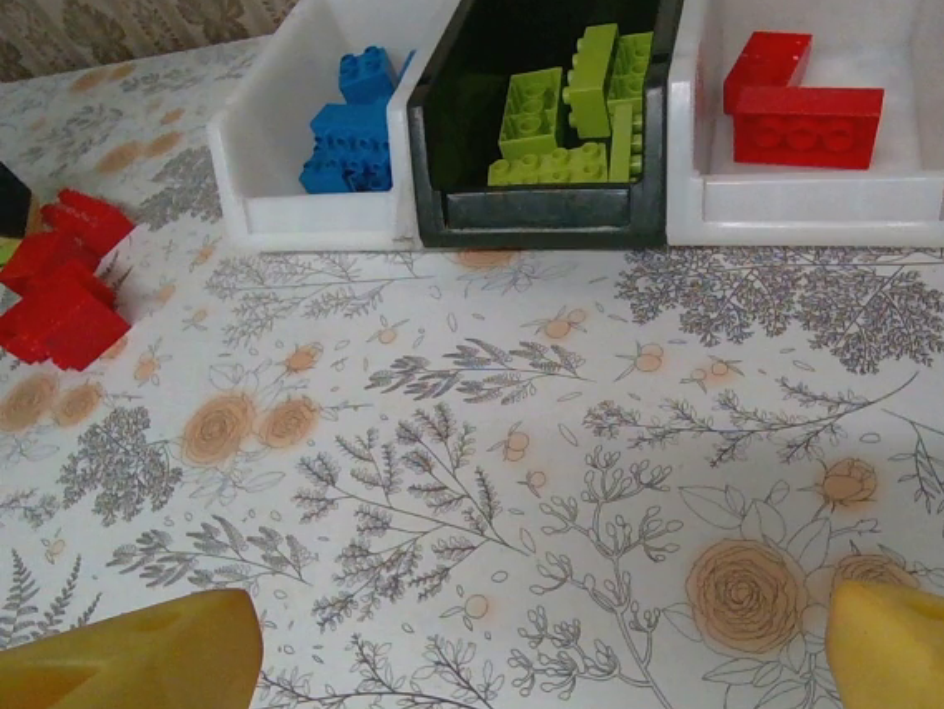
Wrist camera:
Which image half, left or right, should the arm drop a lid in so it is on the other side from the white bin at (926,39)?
Left.
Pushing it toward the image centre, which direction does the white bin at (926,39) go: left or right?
Left.
